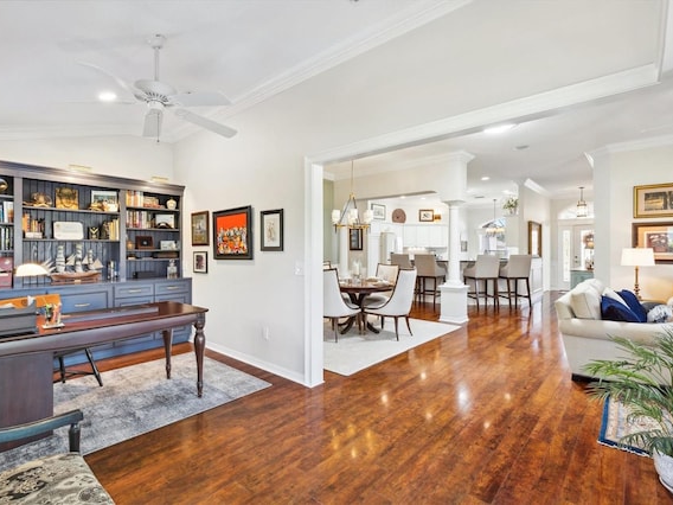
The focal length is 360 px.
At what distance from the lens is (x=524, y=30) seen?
2.21 m

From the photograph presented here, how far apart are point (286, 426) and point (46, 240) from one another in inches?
139

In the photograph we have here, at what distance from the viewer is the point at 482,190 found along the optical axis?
970cm

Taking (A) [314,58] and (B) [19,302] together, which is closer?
(B) [19,302]

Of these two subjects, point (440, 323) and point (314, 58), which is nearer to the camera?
point (314, 58)

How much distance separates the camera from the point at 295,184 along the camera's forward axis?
353cm

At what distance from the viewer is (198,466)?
2.14m

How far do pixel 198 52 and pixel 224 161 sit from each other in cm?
149

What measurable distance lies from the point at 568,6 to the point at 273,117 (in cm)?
259

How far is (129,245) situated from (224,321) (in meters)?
1.70

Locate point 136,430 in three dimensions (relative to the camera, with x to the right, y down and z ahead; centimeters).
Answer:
(-140, 125, 252)

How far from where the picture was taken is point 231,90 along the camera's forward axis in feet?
12.5

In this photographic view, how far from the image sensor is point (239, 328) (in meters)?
4.19

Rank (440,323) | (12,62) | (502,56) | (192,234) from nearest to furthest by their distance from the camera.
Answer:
(502,56), (12,62), (192,234), (440,323)

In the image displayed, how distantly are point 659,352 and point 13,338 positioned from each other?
476cm

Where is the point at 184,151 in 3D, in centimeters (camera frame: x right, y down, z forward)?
(-211, -141, 502)

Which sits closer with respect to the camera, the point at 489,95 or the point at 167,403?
the point at 489,95

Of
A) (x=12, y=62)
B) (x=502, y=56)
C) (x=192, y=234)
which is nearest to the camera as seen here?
(x=502, y=56)

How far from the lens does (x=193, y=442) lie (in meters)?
2.39

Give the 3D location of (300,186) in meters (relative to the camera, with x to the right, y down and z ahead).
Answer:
(-0.35, -0.63, 3.48)

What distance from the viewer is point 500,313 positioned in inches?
282

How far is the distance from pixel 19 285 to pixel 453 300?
233 inches

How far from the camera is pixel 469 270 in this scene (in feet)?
26.1
